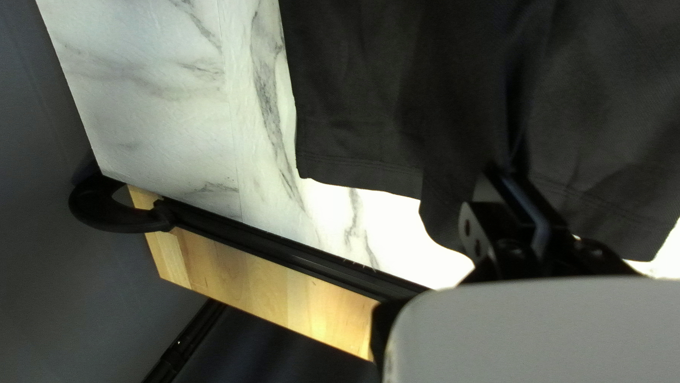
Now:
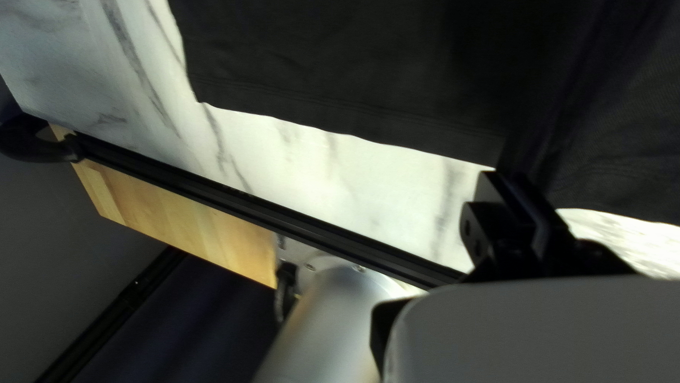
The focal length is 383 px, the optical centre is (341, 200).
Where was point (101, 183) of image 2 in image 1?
[174, 248]
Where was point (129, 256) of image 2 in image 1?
[173, 315]
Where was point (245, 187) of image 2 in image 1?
[372, 262]
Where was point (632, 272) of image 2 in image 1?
on the gripper
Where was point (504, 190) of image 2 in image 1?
on the gripper
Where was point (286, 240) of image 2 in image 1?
hidden
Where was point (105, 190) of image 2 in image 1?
[177, 254]
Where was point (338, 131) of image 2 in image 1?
hidden
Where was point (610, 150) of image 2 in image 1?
out of view
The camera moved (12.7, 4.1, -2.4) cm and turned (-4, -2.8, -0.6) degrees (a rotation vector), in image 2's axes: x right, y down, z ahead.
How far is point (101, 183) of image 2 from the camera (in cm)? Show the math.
Same point in image 1: (174, 248)
Lens distortion: small
With the camera's turn undone = (174, 248) rotated by (4, 2.8, 0.6) degrees = (196, 219)
Shift in x = 196 - 101 = 95 px
Pixels from centre = 196 - 341 = -145 px
Depth = (focal length · move right - pixels from centre · move ahead) / shift = (383 · 12.7 - (-145) · (-2.4)) / 95 = (4864.1 - 348) / 95 = 4516.1 / 95 = 47.5 cm
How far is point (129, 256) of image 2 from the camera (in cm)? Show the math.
Same point in image 1: (173, 315)
Lens distortion: small
With the camera's turn undone = (173, 315) rotated by (4, 2.8, 0.6) degrees = (197, 283)
Shift in x = 197 - 129 = 68 px
Pixels from centre = 197 - 341 = -144 px
Depth = (focal length · move right - pixels from centre · move ahead) / shift = (383 · 12.7 - (-144) · (-2.4)) / 68 = (4864.1 - 345.6) / 68 = 4518.5 / 68 = 66.4 cm
